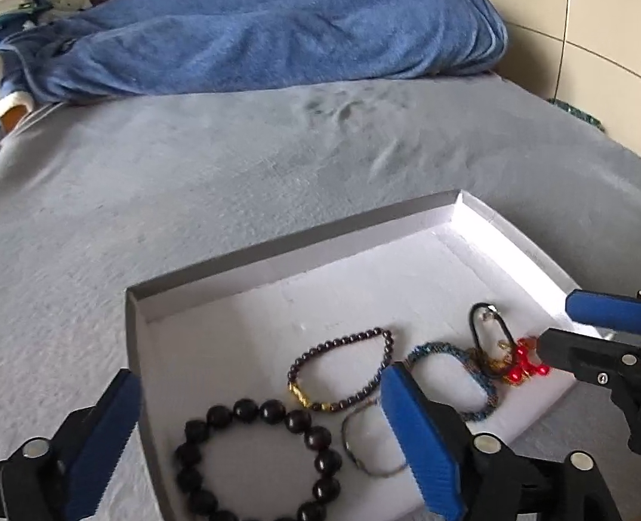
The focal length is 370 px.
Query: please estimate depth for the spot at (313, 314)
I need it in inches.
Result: around 9.8 inches
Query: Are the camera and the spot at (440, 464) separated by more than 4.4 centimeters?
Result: yes
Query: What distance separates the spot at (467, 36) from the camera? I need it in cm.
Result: around 77.4 centimeters
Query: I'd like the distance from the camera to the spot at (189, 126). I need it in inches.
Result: around 21.1 inches
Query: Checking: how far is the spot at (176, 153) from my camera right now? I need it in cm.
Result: around 45.4 centimeters
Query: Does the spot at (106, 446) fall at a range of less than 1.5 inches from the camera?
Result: no
